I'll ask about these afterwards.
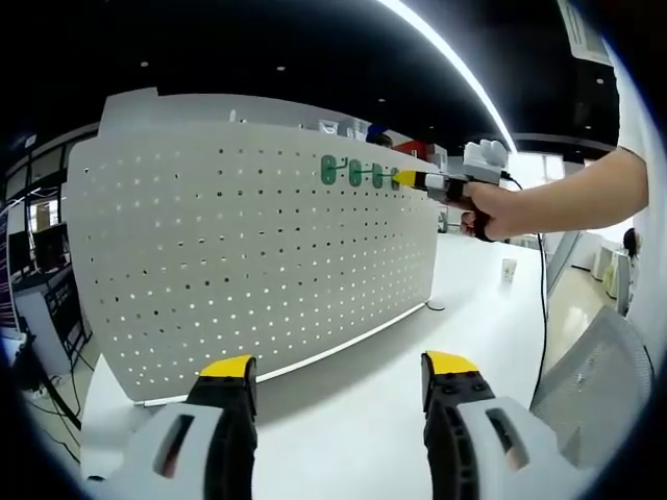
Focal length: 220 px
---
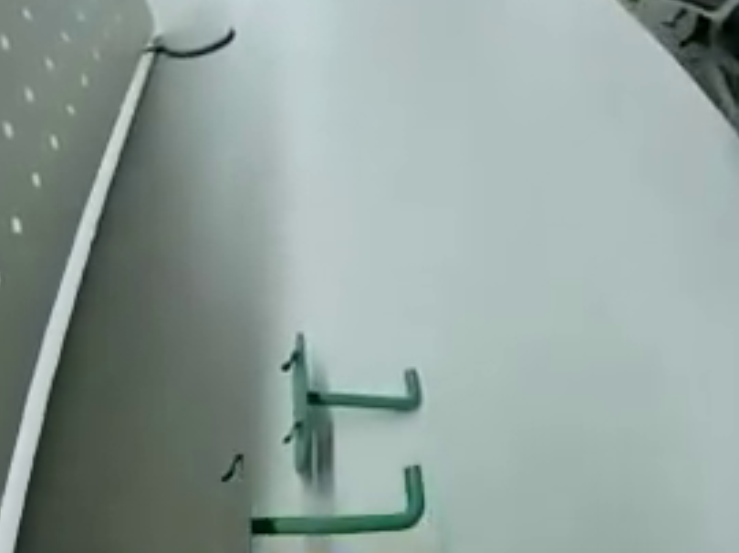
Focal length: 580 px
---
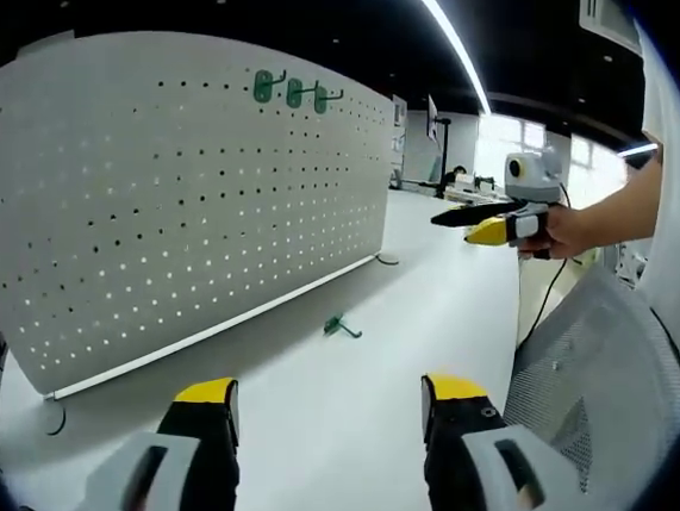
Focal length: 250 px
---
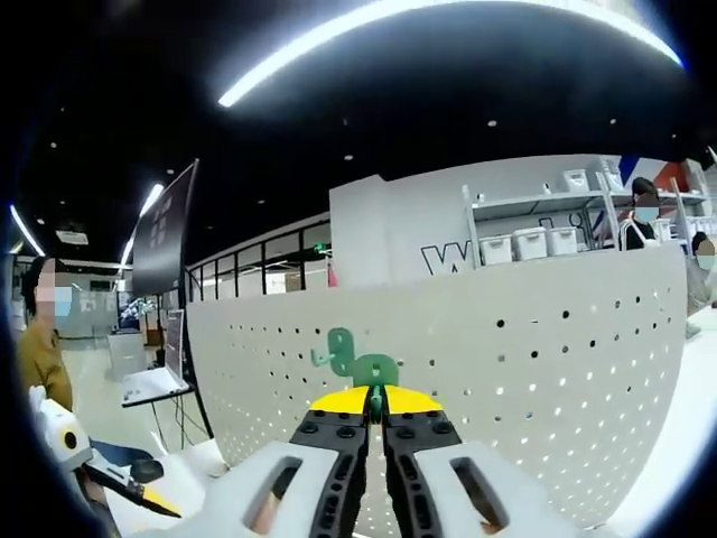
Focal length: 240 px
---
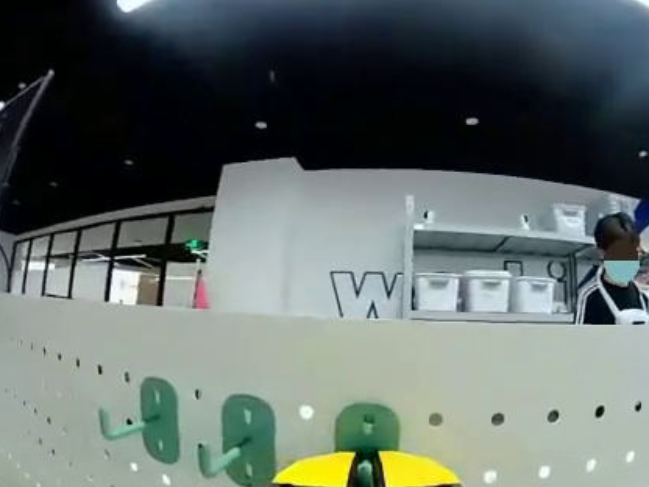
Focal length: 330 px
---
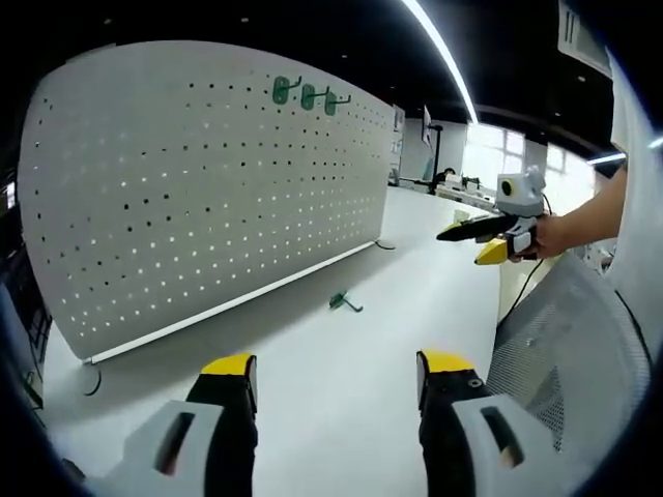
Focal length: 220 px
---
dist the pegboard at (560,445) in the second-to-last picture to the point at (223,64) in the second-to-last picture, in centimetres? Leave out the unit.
248.9

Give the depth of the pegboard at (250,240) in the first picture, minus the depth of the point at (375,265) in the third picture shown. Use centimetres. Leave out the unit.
-30.9

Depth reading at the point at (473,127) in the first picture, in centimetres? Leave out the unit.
336.6

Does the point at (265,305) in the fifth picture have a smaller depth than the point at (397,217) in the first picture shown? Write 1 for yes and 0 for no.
0

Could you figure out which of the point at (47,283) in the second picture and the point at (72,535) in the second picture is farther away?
point at (47,283) in the second picture

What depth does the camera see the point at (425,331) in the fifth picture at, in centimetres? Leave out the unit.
11.7

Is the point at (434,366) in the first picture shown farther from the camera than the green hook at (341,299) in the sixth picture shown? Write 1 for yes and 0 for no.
0

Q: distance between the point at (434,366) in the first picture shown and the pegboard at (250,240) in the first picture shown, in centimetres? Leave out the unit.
23.8

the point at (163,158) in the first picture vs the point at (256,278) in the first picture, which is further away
point at (256,278) in the first picture

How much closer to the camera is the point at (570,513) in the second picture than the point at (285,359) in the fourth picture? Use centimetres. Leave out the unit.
6.4

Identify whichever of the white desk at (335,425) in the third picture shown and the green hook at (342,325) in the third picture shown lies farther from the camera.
green hook

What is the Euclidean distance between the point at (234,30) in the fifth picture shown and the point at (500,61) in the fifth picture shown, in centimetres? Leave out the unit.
168.4

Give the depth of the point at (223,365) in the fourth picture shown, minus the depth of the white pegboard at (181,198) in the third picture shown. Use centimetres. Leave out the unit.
6.5

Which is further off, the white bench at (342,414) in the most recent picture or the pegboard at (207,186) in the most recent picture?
pegboard

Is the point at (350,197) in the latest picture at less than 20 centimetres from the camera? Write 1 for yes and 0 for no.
0

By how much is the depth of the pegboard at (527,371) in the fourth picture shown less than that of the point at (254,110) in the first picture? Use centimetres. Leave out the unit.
217.5

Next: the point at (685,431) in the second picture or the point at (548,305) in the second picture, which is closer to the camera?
point at (685,431) in the second picture

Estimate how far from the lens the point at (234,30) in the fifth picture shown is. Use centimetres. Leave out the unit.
174.5

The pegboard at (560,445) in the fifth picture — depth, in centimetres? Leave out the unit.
9.1

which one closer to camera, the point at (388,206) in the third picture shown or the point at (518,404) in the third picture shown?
point at (518,404) in the third picture shown

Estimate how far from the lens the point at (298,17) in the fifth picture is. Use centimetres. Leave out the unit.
166.7

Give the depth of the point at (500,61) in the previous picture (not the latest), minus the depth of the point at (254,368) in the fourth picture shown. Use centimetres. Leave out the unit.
144.9

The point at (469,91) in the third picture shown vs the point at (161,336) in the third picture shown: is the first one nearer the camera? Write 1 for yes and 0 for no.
0

